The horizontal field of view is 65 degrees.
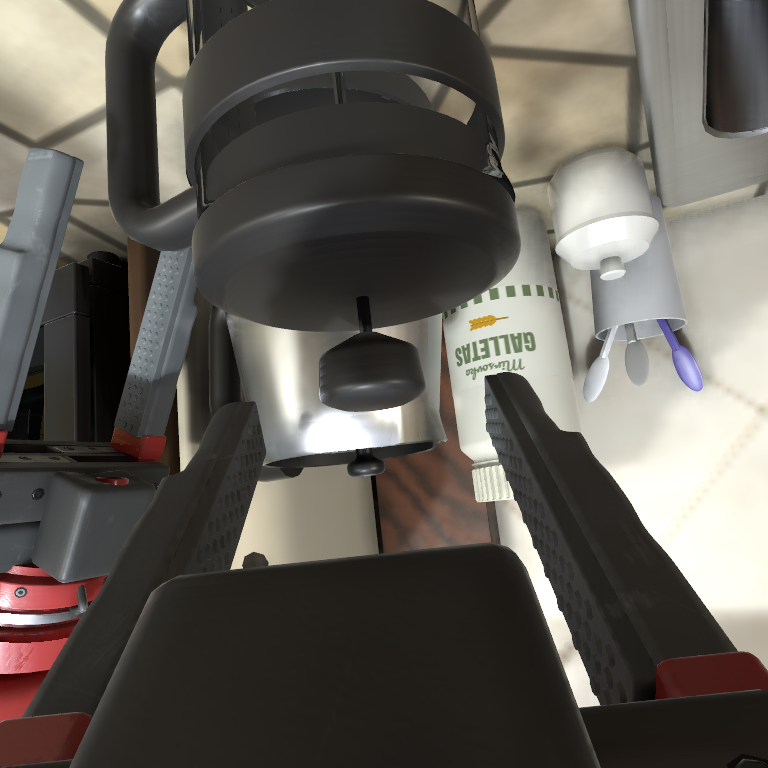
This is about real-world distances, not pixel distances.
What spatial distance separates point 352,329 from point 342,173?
8.8cm

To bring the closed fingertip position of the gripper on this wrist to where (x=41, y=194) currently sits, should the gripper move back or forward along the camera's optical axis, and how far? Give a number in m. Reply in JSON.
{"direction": "forward", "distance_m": 0.034}

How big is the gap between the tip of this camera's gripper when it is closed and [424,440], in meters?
0.171

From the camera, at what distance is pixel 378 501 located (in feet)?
2.285

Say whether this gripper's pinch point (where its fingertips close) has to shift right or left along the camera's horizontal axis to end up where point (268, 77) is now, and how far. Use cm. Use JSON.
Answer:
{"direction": "left", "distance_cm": 2.5}

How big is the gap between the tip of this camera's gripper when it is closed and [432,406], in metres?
0.186

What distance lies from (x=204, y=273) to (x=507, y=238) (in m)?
0.083

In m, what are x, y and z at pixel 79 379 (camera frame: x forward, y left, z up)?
(0.476, 0.243, 0.004)

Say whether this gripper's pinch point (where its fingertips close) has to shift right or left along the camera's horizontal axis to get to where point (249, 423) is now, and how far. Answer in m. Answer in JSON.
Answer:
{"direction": "left", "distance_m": 0.032}

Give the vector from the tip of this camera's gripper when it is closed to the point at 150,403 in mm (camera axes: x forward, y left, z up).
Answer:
(93, 99, 0)

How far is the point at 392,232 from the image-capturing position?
0.145 m

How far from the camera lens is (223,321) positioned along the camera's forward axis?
471 mm

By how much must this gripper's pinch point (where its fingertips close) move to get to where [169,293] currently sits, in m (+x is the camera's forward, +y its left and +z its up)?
(0.092, 0.091, 0.048)

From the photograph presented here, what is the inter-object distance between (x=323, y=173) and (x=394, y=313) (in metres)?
0.073

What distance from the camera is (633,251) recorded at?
0.473m

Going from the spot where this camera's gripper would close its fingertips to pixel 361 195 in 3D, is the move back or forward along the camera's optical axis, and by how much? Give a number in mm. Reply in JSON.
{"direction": "back", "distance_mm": 32}

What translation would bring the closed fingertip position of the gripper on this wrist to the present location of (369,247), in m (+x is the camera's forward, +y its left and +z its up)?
(-0.017, 0.001, 0.043)

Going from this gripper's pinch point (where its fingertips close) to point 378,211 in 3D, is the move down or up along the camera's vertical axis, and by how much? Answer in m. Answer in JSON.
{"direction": "up", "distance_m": 0.049}

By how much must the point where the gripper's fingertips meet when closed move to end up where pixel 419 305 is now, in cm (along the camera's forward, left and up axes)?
(3.1, -1.5, 3.5)

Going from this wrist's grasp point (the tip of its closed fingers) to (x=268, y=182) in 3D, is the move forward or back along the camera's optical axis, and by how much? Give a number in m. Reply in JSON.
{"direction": "back", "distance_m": 0.028}
